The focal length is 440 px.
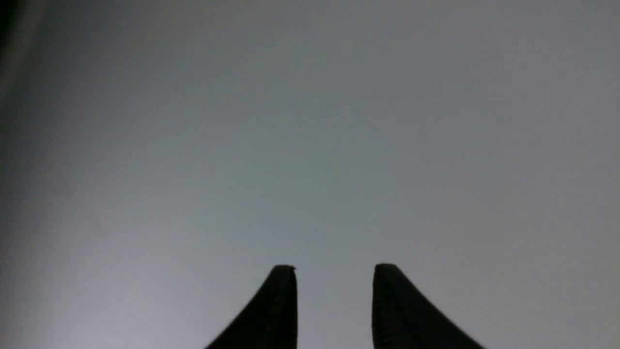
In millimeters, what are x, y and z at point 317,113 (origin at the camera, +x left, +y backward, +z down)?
(2, -418, -66)

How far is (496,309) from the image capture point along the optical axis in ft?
1.256

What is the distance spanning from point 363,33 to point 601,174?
240 millimetres

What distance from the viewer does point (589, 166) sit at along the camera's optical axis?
1.225 feet

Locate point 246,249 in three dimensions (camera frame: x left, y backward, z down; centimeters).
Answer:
(7.1, -42.9, 6.6)

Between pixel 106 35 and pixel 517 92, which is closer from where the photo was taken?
pixel 517 92

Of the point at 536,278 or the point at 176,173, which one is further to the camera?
the point at 176,173

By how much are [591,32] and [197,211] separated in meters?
0.393

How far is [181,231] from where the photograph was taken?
17.48 inches

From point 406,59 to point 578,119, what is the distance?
0.511ft

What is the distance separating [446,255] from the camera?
393 mm

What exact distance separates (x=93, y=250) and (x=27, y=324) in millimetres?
117

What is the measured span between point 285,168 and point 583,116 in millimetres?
265

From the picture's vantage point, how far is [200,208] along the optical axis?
440mm

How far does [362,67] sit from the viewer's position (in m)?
0.411

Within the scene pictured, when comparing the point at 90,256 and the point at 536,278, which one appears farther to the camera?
the point at 90,256

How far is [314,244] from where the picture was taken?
416 millimetres

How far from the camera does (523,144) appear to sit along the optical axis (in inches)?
15.12

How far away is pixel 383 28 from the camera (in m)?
0.408

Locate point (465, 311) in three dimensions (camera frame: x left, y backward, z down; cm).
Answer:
(-12.9, -38.8, 11.4)

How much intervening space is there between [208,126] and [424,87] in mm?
213
